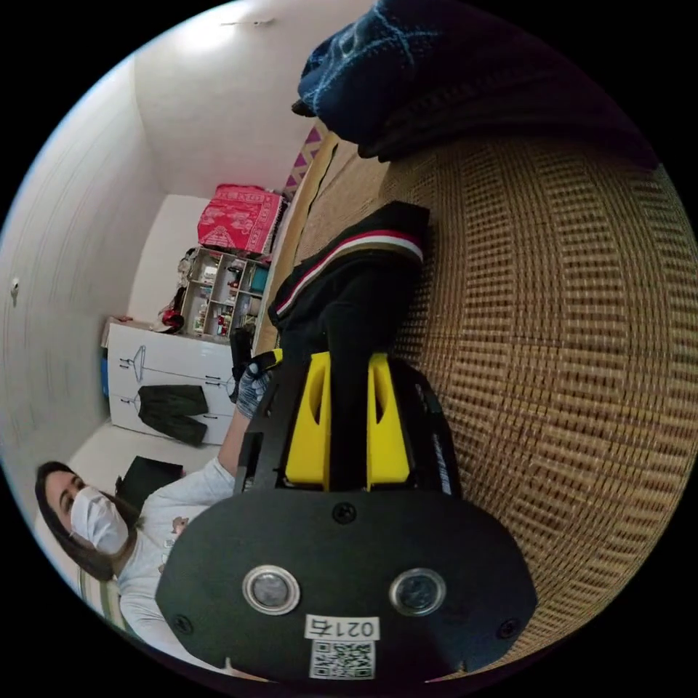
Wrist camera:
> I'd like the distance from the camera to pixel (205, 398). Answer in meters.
2.16
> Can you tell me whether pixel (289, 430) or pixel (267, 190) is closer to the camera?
pixel (289, 430)
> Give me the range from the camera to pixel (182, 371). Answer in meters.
2.00
